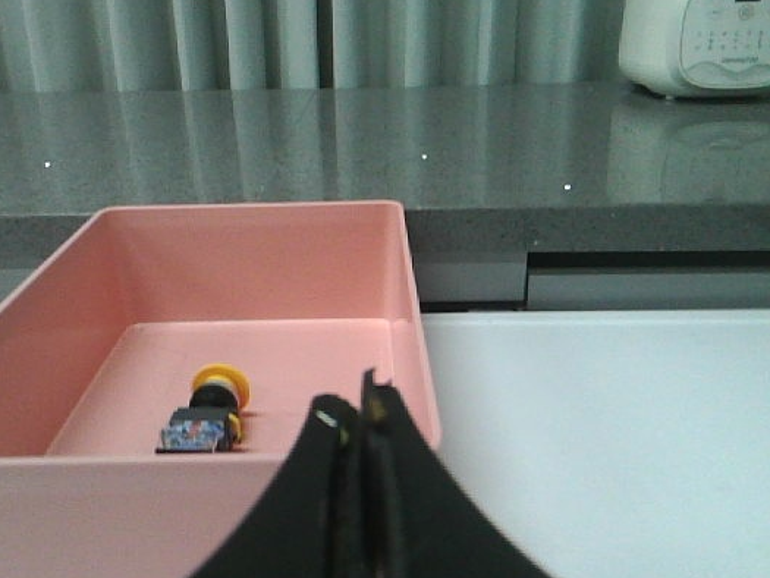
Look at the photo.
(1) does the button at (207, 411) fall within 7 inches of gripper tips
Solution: No
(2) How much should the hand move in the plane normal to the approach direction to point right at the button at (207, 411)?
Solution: Left 3.4 inches, down 6.7 inches
